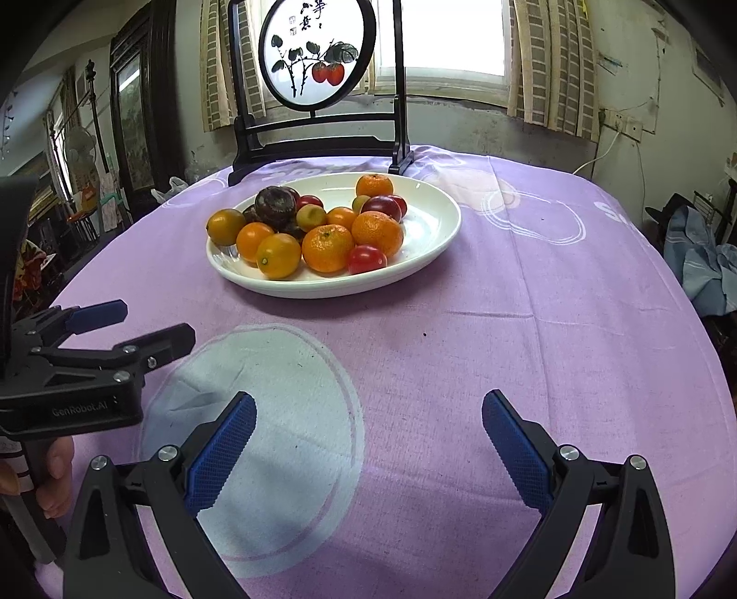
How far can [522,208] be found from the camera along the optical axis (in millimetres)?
320

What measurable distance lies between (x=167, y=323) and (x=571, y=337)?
336 millimetres

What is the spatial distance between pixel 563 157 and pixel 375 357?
111.5cm

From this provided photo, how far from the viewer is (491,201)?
33.6 centimetres

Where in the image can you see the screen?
(318, 55)

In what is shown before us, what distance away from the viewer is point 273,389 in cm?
16.3

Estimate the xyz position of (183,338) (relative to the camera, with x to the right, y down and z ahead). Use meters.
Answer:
(-0.101, 0.013, 0.130)

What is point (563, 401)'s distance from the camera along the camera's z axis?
0.465 ft

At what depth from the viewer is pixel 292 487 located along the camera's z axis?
0.393 ft

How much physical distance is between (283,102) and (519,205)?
486 millimetres

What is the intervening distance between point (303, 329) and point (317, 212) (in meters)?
0.101

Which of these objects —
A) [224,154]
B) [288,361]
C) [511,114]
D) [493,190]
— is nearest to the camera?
[288,361]

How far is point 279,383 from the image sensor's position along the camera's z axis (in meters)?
0.167

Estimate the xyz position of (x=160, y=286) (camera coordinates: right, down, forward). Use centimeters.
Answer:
(-22.9, -3.0, 24.9)

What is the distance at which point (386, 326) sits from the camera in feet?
0.646

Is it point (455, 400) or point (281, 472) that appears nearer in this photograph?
point (281, 472)

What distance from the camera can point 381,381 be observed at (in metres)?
0.166

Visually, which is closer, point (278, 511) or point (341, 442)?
point (278, 511)
